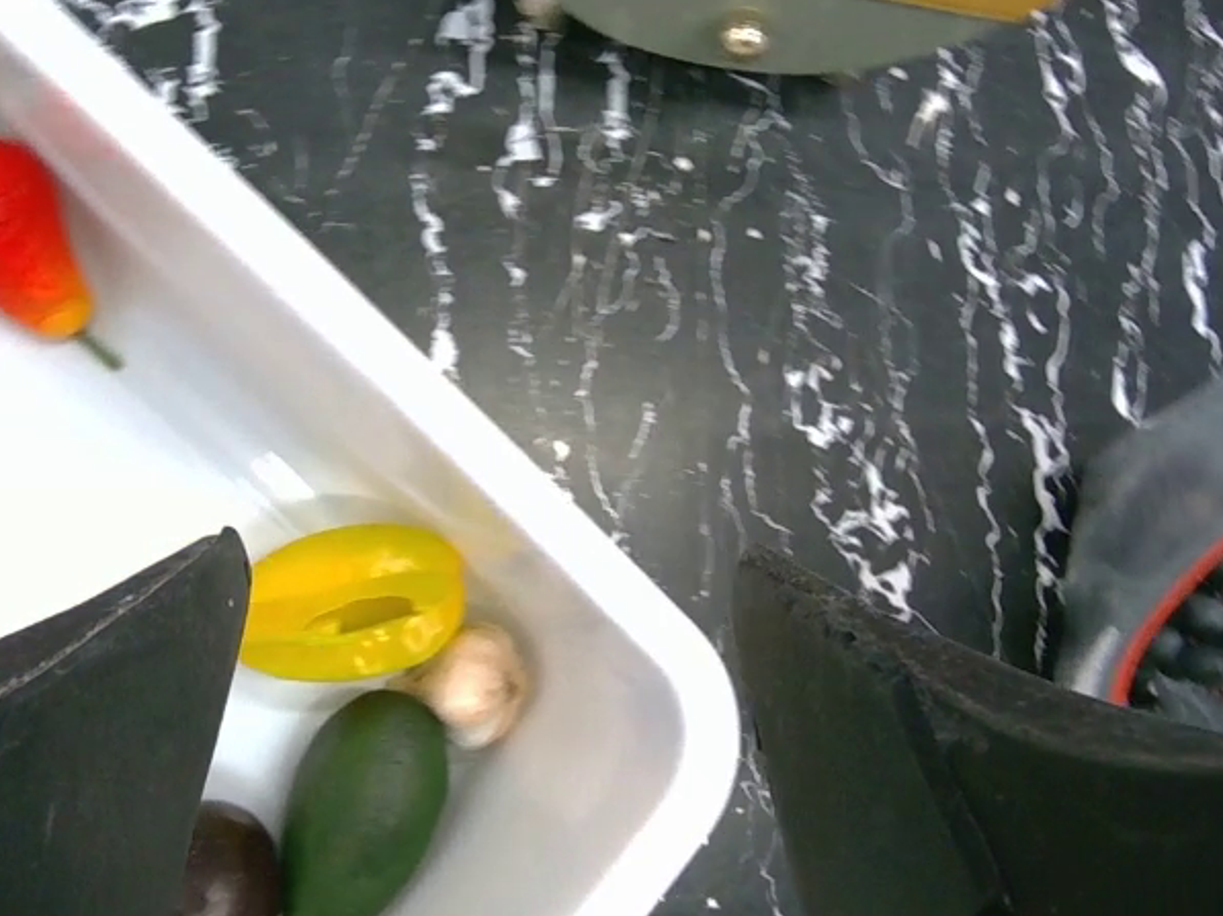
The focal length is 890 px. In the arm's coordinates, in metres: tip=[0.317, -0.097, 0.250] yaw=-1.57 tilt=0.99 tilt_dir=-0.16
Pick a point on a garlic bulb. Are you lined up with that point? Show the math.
Garlic bulb: pixel (472, 683)
Spot straight below the gripper: (378, 542)
Gap right in the picture ≈ 0.037 m
Gap up in the picture ≈ -0.054 m
Picture right, in the arm's axes = (cos(yaw), sin(yaw)) = (cos(-1.57), sin(-1.57)) = (0.001, -1.000)
Picture up, in the arm's axes = (-sin(yaw), cos(yaw)) = (1.000, 0.001)
Move = gap right × picture right + gap up × picture up = 0.037 × (0.001, -1.000) + (-0.054) × (1.000, 0.001) = (-0.054, -0.037) m
Goal = tip + move = (0.317, -0.097) + (-0.054, -0.037) = (0.263, -0.134) m
Distance to move = √((-0.054)² + (-0.037)²) = 0.065 m
Lined up (within 0.02 m)? 0.065 ≥ 0.02, so no
